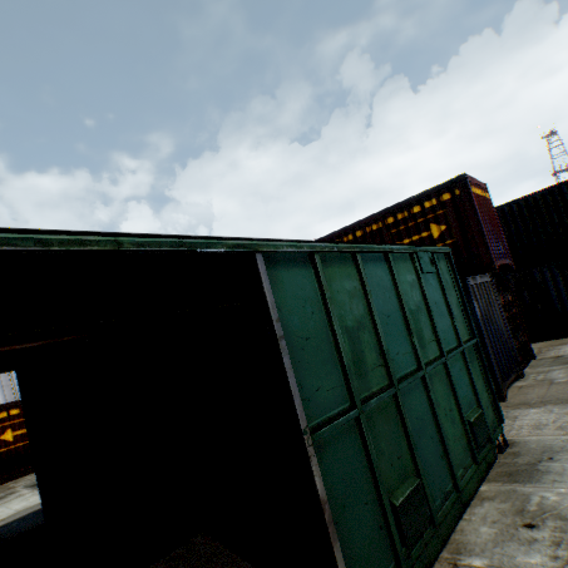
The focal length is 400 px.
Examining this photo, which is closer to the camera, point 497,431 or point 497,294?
point 497,431

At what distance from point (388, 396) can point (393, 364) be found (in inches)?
20.0

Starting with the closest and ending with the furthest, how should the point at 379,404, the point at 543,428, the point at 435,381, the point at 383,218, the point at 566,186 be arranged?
the point at 379,404 → the point at 435,381 → the point at 543,428 → the point at 383,218 → the point at 566,186

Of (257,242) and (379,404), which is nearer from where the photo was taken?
(257,242)

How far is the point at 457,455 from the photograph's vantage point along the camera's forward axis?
5.30 m

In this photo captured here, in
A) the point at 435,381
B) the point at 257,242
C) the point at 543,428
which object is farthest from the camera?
the point at 543,428

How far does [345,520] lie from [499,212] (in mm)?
18827

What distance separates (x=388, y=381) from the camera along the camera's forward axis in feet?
14.7

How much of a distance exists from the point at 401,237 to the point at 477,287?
3.50m

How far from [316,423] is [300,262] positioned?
57.6 inches

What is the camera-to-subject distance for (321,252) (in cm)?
420

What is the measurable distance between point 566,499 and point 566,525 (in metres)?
0.62

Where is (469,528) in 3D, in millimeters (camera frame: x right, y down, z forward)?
(2146, 2856, 4723)

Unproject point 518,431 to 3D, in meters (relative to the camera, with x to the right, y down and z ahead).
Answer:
(4.19, 2.69, 7.51)

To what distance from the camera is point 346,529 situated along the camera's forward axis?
3.23 metres

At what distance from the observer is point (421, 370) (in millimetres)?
5114

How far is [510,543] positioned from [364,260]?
338 centimetres

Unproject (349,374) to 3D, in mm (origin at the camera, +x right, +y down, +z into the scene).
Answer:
(610, 867, 3837)

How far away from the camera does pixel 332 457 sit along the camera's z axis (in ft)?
11.1

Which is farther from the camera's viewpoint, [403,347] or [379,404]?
[403,347]

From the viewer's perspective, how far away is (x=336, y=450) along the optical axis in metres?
3.43

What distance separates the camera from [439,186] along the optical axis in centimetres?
1284

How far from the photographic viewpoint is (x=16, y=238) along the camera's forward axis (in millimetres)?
1876
